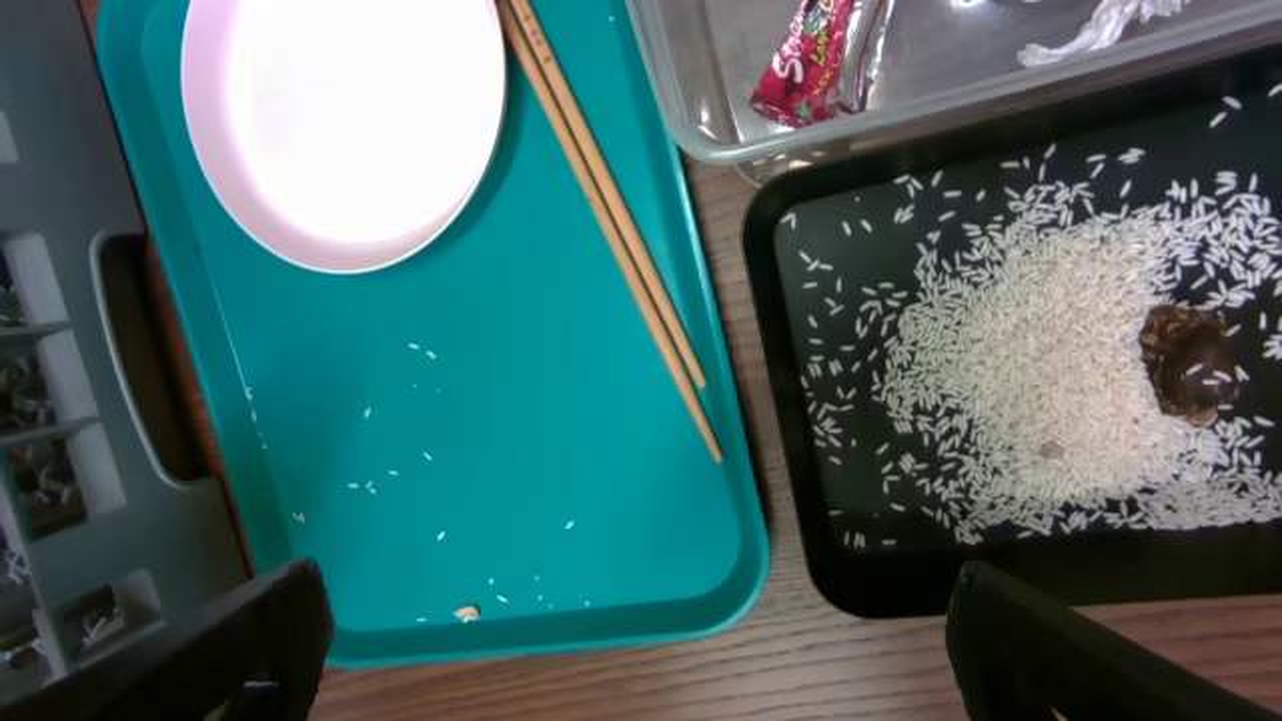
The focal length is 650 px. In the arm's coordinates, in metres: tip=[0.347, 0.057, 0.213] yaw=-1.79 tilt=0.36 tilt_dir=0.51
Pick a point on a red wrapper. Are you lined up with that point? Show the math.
Red wrapper: pixel (822, 73)
Spot straight below the gripper: (749, 360)
Gap right in the image: about 0.026 m
Gap up in the image: about 0.121 m
Image right, in the arm's axes = (cos(yaw), sin(yaw)) = (cos(-1.79), sin(-1.79)) = (-0.217, -0.976)
Image up, in the arm's axes = (-sin(yaw), cos(yaw)) = (0.976, -0.217)
Move = gap right * image right + gap up * image up = 0.026 * (-0.217, -0.976) + 0.121 * (0.976, -0.217) = (0.112, -0.052) m
New position = tip + move = (0.347, 0.057) + (0.112, -0.052) = (0.459, 0.005) m
Length of the move = sqrt(0.112^2 + (-0.052)^2) = 0.123 m
Lined up (within 0.02 m)? 0.123 >= 0.02, so no
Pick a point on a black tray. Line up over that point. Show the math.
Black tray: pixel (1102, 567)
Spot straight below the gripper: (749, 360)
Gap right in the image: about 0.149 m
Gap up in the image: about -0.079 m
Image right, in the arm's axes = (cos(yaw), sin(yaw)) = (cos(-1.79), sin(-1.79)) = (-0.217, -0.976)
Image up, in the arm's axes = (-sin(yaw), cos(yaw)) = (0.976, -0.217)
Move = gap right * image right + gap up * image up = 0.149 * (-0.217, -0.976) + (-0.079) * (0.976, -0.217) = (-0.109, -0.128) m
New position = tip + move = (0.347, 0.057) + (-0.109, -0.128) = (0.238, -0.071) m
Length of the move = sqrt((-0.109)^2 + (-0.128)^2) = 0.168 m
Lined up before moving (within 0.02 m)? 0.168 >= 0.02, so no
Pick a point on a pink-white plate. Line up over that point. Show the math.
Pink-white plate: pixel (345, 91)
Spot straight below the gripper: (749, 360)
Gap right in the image: about -0.211 m
Gap up in the image: about 0.131 m
Image right, in the arm's axes = (cos(yaw), sin(yaw)) = (cos(-1.79), sin(-1.79)) = (-0.217, -0.976)
Image up, in the arm's axes = (-sin(yaw), cos(yaw)) = (0.976, -0.217)
Move = gap right * image right + gap up * image up = -0.211 * (-0.217, -0.976) + 0.131 * (0.976, -0.217) = (0.174, 0.178) m
New position = tip + move = (0.347, 0.057) + (0.174, 0.178) = (0.521, 0.235) m
Length of the move = sqrt(0.174^2 + 0.178^2) = 0.249 m
Lined up before moving (within 0.02 m)? 0.249 >= 0.02, so no
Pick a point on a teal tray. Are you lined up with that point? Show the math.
Teal tray: pixel (571, 521)
Spot straight below the gripper: (749, 360)
Gap right in the image: about -0.089 m
Gap up in the image: about -0.089 m
Image right, in the arm's axes = (cos(yaw), sin(yaw)) = (cos(-1.79), sin(-1.79)) = (-0.217, -0.976)
Image up, in the arm's axes = (-sin(yaw), cos(yaw)) = (0.976, -0.217)
Move = gap right * image right + gap up * image up = -0.089 * (-0.217, -0.976) + (-0.089) * (0.976, -0.217) = (-0.068, 0.106) m
New position = tip + move = (0.347, 0.057) + (-0.068, 0.106) = (0.279, 0.163) m
Length of the move = sqrt((-0.068)^2 + 0.106^2) = 0.126 m
Lined up (within 0.02 m)? 0.126 >= 0.02, so no
